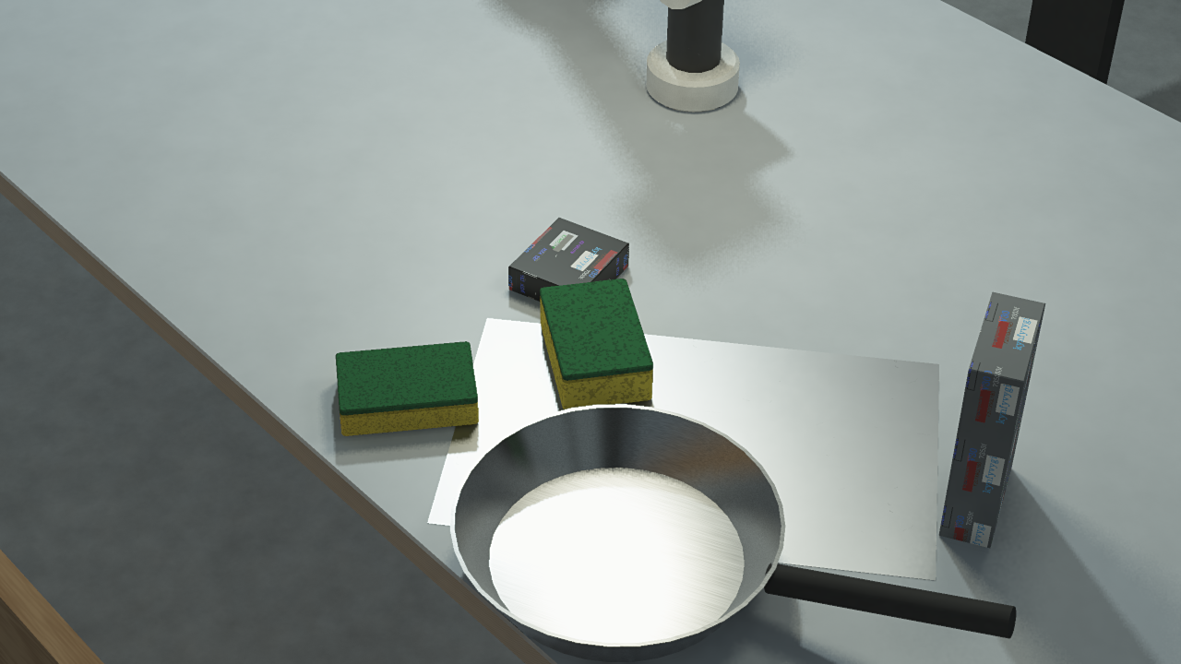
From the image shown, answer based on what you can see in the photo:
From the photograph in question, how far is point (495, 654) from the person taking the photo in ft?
8.356

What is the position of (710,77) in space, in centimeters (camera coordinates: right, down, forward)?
(11.4, -24.2, 185.5)

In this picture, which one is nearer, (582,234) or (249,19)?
(582,234)

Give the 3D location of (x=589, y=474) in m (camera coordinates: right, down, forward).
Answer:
(-0.001, 0.109, 1.490)

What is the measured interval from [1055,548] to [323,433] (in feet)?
1.852

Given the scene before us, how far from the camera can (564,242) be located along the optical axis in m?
1.674

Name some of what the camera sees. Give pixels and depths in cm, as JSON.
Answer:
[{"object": "sponge", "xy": [406, 388], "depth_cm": 152.6}, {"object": "pan", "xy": [647, 538], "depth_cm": 144.0}]

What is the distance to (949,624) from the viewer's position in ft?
4.299

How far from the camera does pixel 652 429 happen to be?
4.881 feet

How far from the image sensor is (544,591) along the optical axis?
1.399 m

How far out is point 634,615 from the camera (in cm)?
138.2

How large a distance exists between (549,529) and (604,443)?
0.288 feet

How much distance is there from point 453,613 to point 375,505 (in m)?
1.155

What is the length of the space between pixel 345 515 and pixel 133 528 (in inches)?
11.55

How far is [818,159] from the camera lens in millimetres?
1816

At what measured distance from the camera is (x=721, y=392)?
1.568 metres

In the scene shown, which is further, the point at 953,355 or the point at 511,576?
the point at 953,355

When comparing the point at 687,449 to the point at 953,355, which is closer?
the point at 687,449
